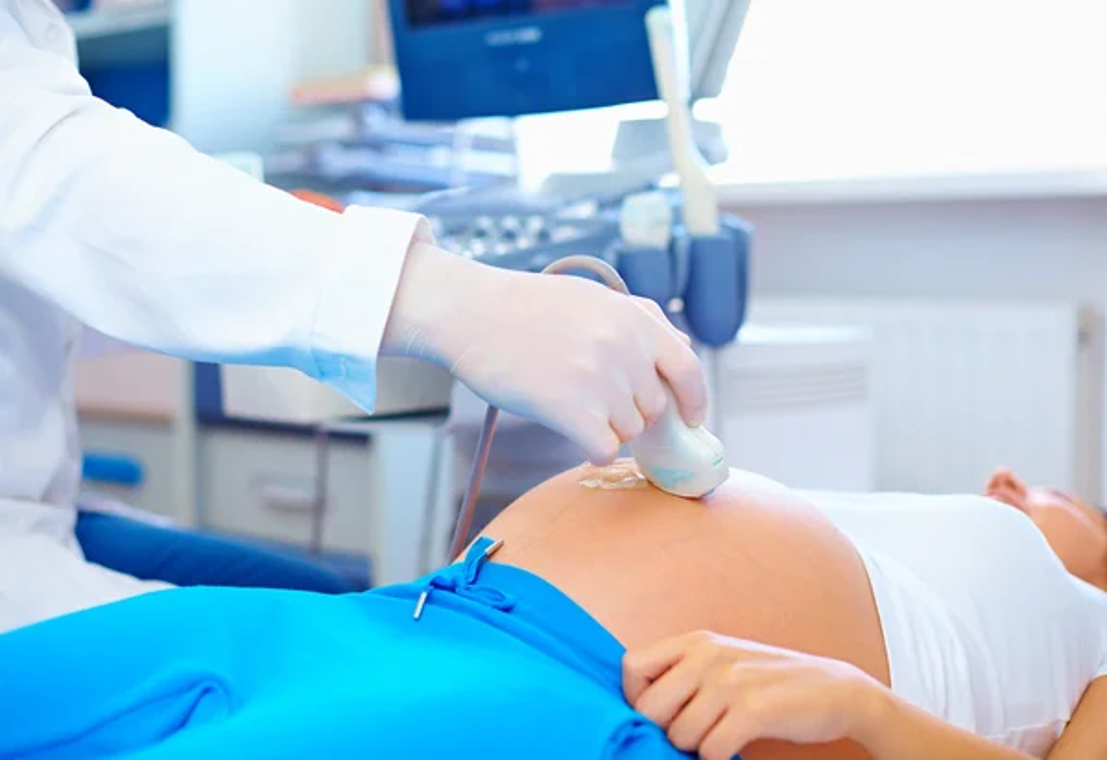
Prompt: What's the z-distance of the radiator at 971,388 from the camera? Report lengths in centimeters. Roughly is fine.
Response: 241 cm.

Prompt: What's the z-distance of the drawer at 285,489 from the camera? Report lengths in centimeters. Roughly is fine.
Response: 247 cm.

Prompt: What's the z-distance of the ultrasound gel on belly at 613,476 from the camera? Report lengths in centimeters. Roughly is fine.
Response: 119 cm.

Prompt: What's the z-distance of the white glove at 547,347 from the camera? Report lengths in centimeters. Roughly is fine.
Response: 103 cm.

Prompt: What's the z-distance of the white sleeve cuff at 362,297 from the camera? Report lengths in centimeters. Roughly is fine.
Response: 103 cm.

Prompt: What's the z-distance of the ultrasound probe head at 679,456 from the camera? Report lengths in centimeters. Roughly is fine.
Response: 109 cm.

